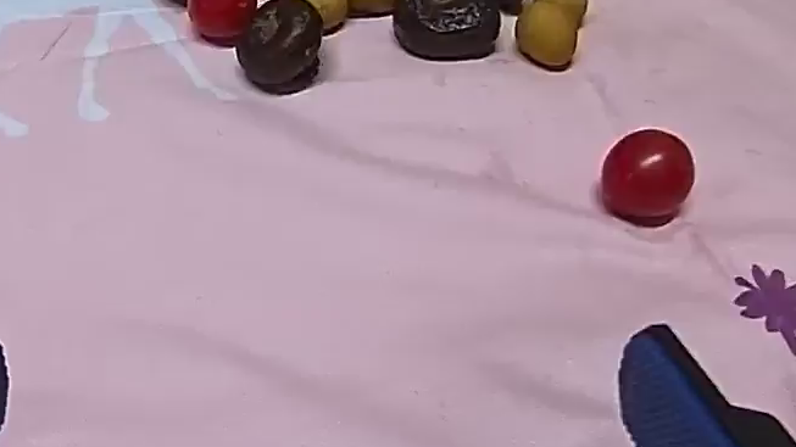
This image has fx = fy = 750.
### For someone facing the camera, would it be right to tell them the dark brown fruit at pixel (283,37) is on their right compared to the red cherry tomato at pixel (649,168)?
yes

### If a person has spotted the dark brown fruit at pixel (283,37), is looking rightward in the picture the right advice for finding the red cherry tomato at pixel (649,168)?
yes

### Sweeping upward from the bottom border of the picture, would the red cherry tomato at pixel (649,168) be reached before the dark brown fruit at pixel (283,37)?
yes

